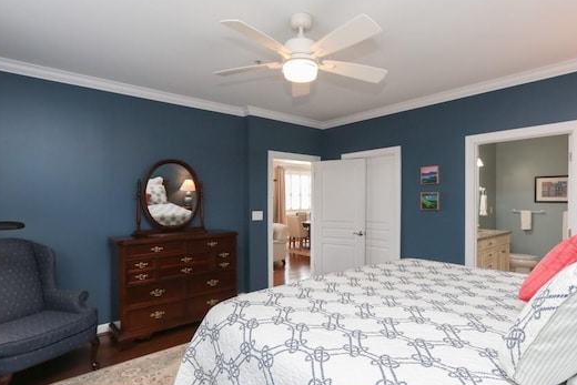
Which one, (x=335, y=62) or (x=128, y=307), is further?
(x=128, y=307)

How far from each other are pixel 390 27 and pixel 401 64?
0.69 meters

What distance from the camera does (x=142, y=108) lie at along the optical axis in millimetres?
3803

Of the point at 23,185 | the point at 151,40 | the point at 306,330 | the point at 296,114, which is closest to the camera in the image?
the point at 306,330

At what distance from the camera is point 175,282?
11.3ft

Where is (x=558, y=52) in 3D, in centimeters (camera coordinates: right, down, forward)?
(223, -115, 264)

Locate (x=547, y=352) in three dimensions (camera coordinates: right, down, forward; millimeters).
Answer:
(747, 460, 889)

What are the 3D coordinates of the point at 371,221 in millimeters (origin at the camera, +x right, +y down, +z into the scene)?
(1179, 413, 4610)

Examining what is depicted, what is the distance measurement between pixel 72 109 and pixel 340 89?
2677 mm

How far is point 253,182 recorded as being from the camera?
4494 mm

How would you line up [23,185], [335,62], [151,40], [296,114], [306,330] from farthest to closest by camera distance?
[296,114]
[23,185]
[151,40]
[335,62]
[306,330]

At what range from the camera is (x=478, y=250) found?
12.3 feet

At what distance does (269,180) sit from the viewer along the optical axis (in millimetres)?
4643

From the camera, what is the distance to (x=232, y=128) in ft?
14.7

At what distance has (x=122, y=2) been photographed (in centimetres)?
215

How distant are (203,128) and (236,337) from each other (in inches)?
127

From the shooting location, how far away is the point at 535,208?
16.0 feet

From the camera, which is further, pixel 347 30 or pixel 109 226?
pixel 109 226

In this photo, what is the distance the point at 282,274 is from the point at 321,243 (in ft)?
4.85

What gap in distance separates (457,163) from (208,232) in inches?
115

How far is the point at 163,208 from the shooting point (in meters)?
3.84

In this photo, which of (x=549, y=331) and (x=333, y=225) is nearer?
(x=549, y=331)

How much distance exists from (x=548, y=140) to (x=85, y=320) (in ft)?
20.2
